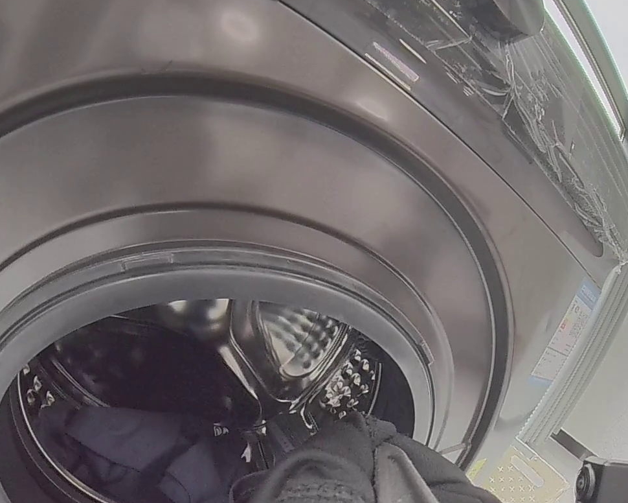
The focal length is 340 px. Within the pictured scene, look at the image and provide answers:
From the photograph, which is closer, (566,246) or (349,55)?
(349,55)

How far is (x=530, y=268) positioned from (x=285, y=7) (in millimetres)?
214

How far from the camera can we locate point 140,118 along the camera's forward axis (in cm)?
11.6

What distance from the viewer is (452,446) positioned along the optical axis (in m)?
0.254

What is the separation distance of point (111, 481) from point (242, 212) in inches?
14.24

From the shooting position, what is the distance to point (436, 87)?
0.141 m

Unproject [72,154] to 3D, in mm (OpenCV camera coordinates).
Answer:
(-91, -37, 112)

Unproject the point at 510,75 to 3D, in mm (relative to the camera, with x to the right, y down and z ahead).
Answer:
(98, -93, 145)

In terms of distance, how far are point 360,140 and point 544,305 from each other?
0.203 m

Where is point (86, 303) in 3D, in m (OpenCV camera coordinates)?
(-0.094, 0.020, 0.125)

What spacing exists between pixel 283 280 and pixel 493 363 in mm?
186

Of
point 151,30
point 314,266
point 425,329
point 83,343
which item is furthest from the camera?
point 83,343

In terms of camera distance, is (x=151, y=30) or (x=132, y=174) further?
(x=132, y=174)

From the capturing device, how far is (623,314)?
61.26 inches

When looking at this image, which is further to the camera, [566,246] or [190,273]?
[566,246]

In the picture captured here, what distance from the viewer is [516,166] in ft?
0.562

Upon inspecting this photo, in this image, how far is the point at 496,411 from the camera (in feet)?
0.826

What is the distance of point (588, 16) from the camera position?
40.38 inches

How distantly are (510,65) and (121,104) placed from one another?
0.588 feet

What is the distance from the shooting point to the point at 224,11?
107 mm

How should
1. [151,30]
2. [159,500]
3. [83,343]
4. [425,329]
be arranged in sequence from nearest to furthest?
[151,30] → [425,329] → [159,500] → [83,343]

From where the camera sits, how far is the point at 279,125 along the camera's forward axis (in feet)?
0.438

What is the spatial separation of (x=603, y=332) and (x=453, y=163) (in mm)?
2091
